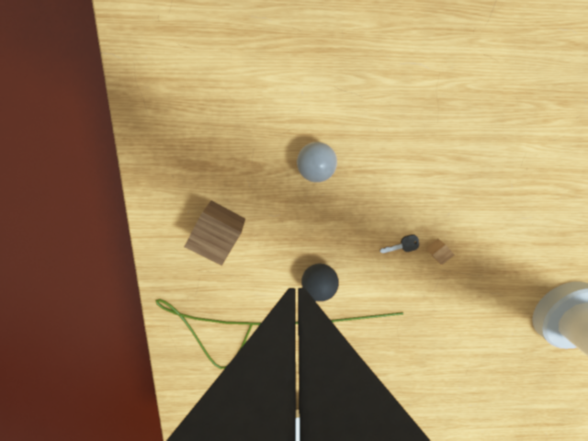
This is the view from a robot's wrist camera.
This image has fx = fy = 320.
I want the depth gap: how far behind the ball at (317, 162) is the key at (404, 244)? 73 mm
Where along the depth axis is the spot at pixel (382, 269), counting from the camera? 381 mm
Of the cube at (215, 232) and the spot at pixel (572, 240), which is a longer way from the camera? the spot at pixel (572, 240)
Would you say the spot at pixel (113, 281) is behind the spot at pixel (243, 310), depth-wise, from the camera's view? yep
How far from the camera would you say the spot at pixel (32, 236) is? 1186 mm
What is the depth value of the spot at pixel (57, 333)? 1333 mm
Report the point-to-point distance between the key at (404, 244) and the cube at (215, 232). 214 mm
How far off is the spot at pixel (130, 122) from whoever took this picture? 312 mm
